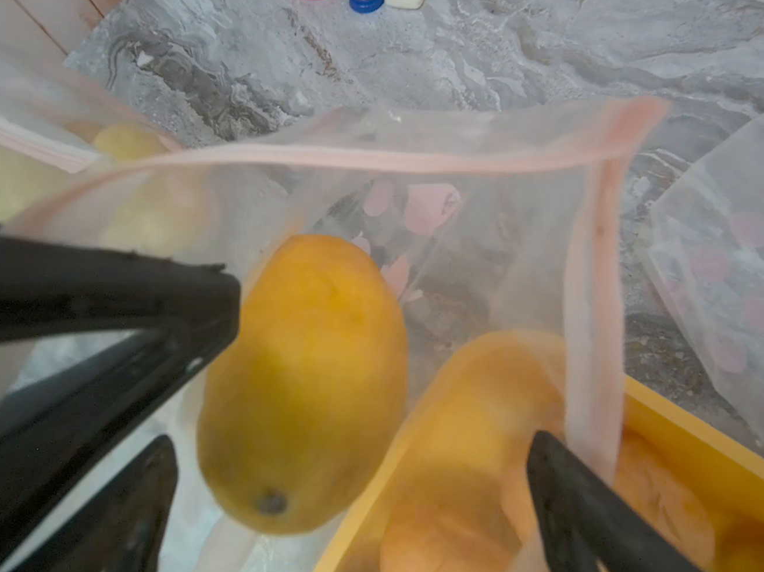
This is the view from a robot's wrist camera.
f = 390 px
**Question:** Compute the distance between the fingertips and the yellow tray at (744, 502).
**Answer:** 22.0 cm

